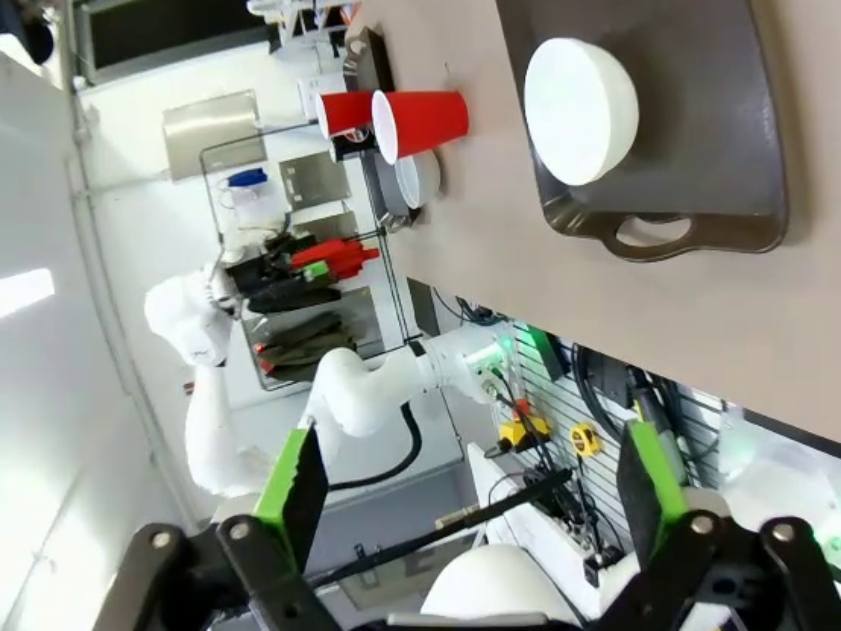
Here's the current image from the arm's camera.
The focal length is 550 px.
In this wrist-camera shot, is the tray near (662, 0) to the right or the left of the red cup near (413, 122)?
A. right
B. left
A
Moving the tray near (662, 0) so it sits at the red cup: farther from the camera, or closer to the camera?
A. closer
B. farther
B
